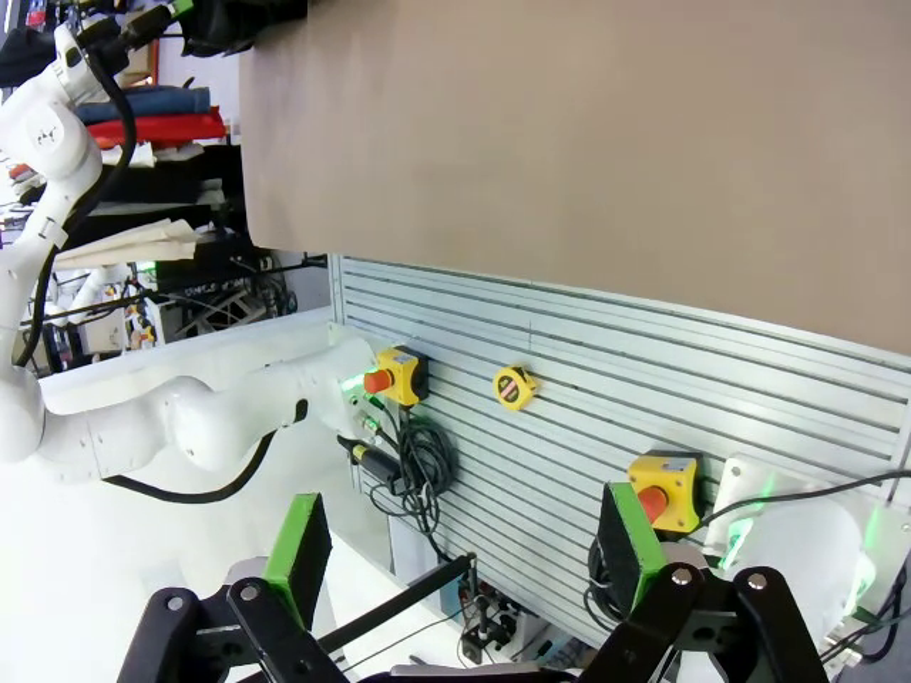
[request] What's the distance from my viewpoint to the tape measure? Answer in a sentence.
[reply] The tape measure sits 0.706 m from the camera.
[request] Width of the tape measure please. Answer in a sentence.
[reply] The real-world width of the tape measure is close to 0.061 m.
